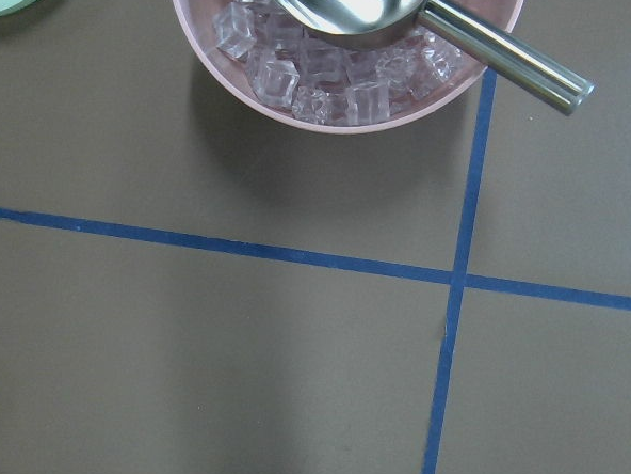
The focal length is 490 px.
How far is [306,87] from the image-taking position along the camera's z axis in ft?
1.049

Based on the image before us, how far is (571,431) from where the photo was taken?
1.208ft

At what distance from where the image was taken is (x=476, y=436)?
369 mm

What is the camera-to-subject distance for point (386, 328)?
1.212 ft

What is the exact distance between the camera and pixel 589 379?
0.368 metres

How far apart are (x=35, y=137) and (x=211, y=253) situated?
16.1cm

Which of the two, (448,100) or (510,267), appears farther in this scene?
(510,267)

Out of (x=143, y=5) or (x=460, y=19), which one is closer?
(x=460, y=19)

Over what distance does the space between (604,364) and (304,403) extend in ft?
0.740

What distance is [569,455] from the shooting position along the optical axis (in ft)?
1.209

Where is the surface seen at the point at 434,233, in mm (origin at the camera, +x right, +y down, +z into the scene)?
(89, -3, 368)

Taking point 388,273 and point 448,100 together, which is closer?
point 448,100

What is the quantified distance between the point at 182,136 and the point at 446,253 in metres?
0.216

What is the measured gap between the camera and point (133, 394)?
37.3 centimetres

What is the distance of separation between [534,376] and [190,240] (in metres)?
0.277

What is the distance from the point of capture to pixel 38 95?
37.2cm

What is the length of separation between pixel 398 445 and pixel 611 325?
182 mm

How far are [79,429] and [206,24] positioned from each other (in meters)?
0.309

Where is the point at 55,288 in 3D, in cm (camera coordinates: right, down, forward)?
(-19.8, 3.9, 37.3)

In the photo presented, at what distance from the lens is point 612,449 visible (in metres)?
0.368

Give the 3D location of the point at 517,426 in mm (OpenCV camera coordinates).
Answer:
(151, 142, 369)
